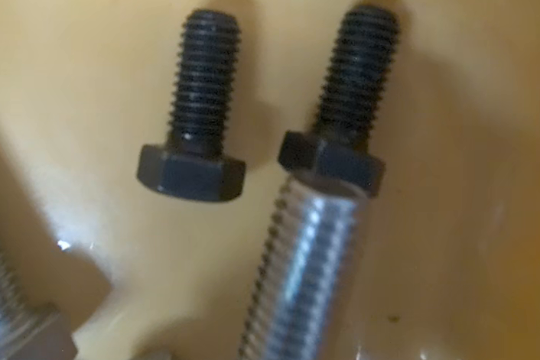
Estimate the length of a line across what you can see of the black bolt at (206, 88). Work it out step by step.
Real size ≈ 3.3 cm
Opposite edges: (185, 198), (222, 12)
Apparent size = sqrt((222 - 185)^2 + (198 - 12)^2) = 190 px
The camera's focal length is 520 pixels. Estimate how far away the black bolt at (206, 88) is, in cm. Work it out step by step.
Distance from the camera = focal length * real size / apparent size = 520 * 3.3 / 190 = 9.0 cm
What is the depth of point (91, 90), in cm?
10.5
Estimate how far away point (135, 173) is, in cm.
10.7
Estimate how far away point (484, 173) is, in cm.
10.7
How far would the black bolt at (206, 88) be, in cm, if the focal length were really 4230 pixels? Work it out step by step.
Distance from the camera = focal length * real size / apparent size = 4230 * 3.3 / 190 = 73.5 cm
